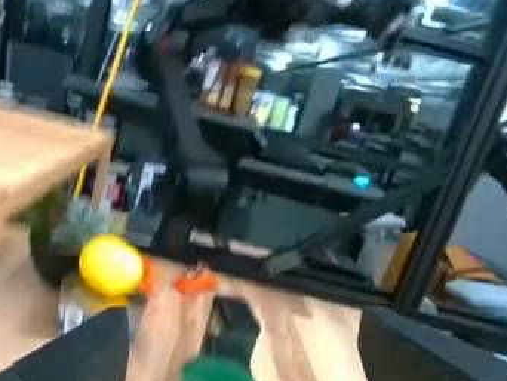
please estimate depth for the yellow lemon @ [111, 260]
The yellow lemon @ [111, 260] sits about 45.9 centimeters away.
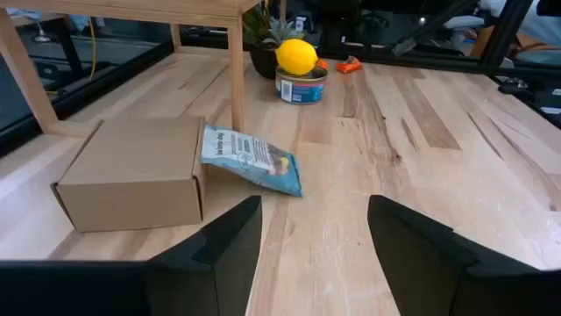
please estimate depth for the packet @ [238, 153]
The packet @ [238, 153] sits about 26.5 centimeters away.
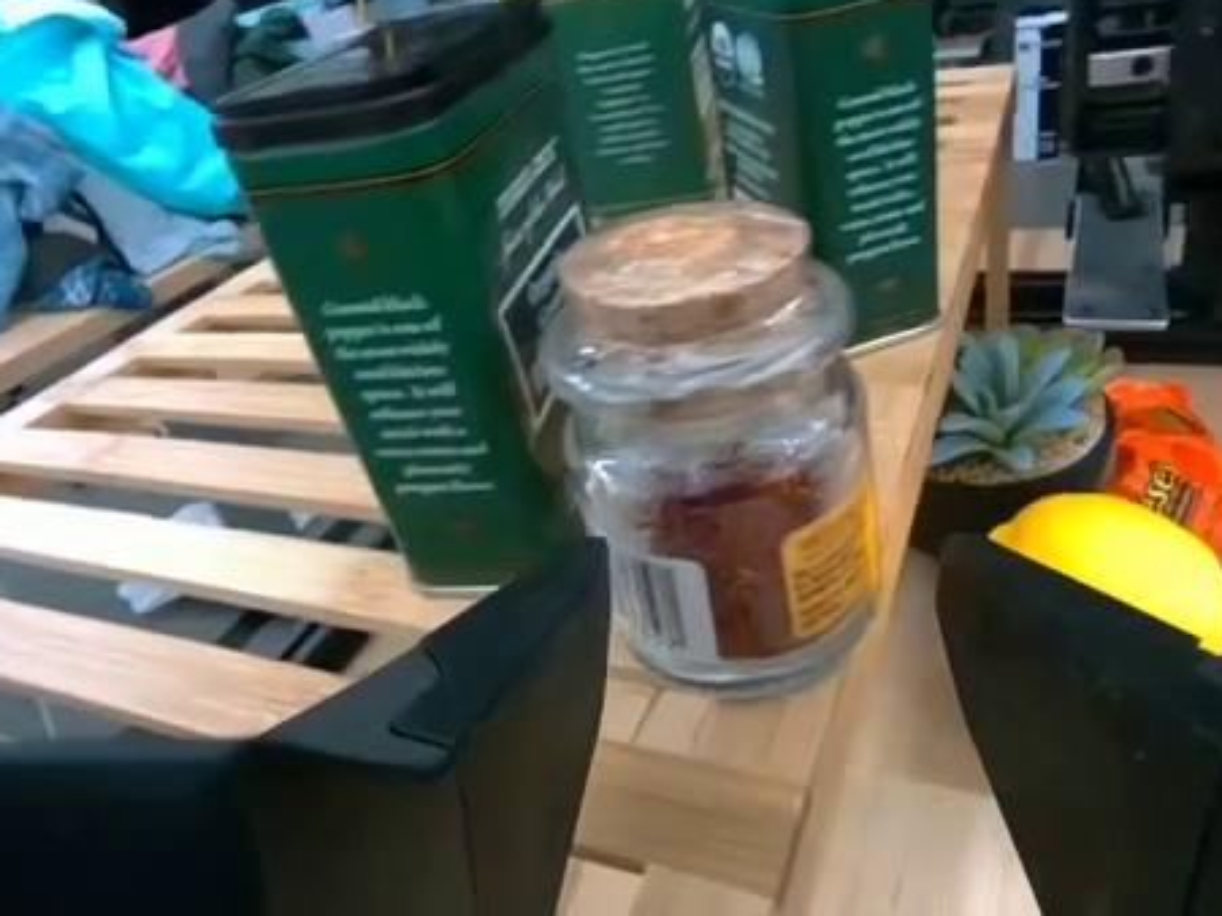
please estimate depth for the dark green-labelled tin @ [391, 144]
The dark green-labelled tin @ [391, 144] sits about 10.5 centimeters away.
